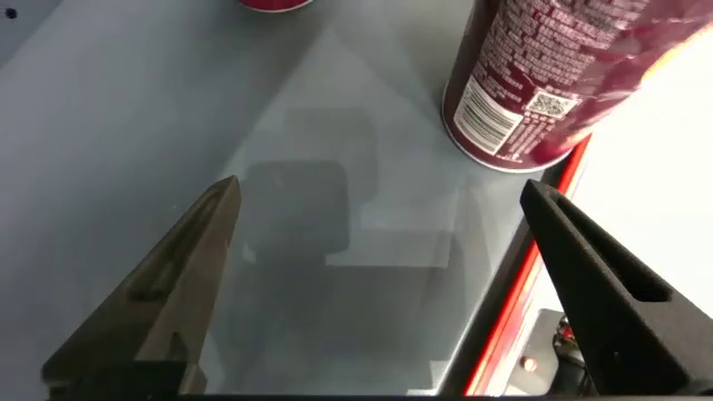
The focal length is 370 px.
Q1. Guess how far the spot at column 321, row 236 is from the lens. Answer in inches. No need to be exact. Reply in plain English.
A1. The camera sees the spot at column 321, row 236 at a depth of 7 inches.

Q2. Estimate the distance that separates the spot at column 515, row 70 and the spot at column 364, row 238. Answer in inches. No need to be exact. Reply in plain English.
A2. The direct distance between the spot at column 515, row 70 and the spot at column 364, row 238 works out to 4 inches.

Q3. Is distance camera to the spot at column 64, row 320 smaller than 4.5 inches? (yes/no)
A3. No

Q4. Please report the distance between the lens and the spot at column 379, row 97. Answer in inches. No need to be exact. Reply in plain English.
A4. The spot at column 379, row 97 has a depth from the camera of 8 inches.

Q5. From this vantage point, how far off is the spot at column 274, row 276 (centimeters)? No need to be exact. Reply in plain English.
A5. The spot at column 274, row 276 sits 18 centimeters from the camera.

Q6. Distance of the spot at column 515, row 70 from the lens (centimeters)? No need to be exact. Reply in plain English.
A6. Looking through the camera, the spot at column 515, row 70 is about 12 centimeters away.

